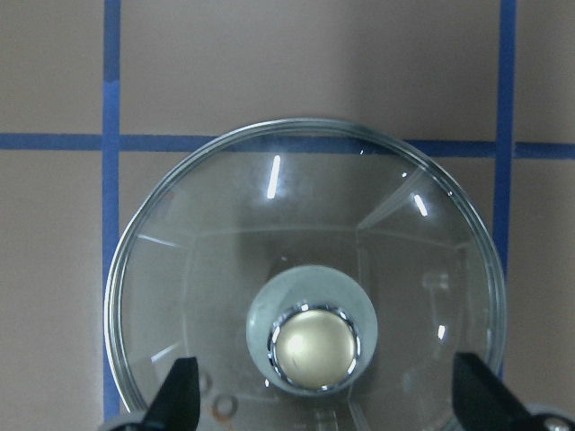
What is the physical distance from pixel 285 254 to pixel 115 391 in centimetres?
13.4

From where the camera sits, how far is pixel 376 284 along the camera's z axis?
0.834 feet

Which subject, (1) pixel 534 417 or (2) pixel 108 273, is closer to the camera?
(1) pixel 534 417

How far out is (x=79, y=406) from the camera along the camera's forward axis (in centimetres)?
25.4

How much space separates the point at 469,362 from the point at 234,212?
0.155m

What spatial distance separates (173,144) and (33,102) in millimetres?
85

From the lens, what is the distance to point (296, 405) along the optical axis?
257 millimetres

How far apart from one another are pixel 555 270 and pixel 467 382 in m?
0.166

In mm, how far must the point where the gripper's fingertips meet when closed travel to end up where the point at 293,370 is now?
37

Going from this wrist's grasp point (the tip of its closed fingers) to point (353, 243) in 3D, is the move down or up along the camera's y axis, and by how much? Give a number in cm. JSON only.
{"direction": "up", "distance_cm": 4.1}

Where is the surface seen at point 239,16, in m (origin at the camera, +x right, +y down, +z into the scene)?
(-0.031, -0.117, 0.244)

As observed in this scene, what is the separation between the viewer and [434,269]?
254 mm

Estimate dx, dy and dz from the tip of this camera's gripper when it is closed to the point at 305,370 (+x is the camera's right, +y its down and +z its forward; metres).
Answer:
(-0.005, 0.014, 0.032)

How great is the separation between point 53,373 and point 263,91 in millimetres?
214

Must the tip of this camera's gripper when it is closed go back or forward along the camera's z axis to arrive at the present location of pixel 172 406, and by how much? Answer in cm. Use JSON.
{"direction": "back", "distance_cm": 4.5}

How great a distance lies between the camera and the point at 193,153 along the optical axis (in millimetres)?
241

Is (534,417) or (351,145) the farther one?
(351,145)

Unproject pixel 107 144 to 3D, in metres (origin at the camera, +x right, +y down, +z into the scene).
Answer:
(-0.109, -0.042, 0.247)

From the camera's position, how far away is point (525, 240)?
25.6 cm

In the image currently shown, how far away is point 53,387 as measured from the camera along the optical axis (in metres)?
0.253

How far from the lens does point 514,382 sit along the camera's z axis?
0.260 metres

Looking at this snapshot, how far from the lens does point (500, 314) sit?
255mm

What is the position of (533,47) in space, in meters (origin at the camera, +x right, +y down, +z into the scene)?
(0.145, -0.101, 0.249)

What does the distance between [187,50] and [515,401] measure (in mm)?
233
